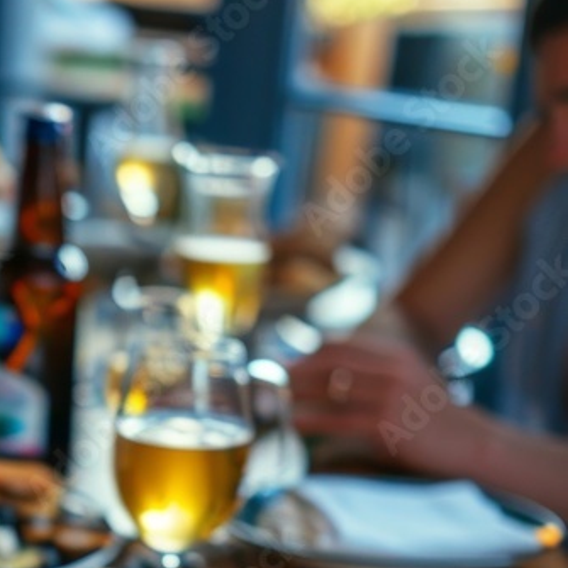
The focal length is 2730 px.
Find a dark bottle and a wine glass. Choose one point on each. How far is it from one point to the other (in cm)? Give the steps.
Dark bottle: pixel (34, 306), depth ≈ 183.9 cm
Wine glass: pixel (182, 453), depth ≈ 147.2 cm
Difference in the image plane ≈ 15.1 cm
Depth difference = 183.9 − 147.2 = 36.7 cm
Distance = √(difference in the image plane² + depth difference²) = √(15.1² + 36.7²) = 39.7 cm
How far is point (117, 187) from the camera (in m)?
2.413
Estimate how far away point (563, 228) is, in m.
2.225
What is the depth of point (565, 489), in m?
1.776
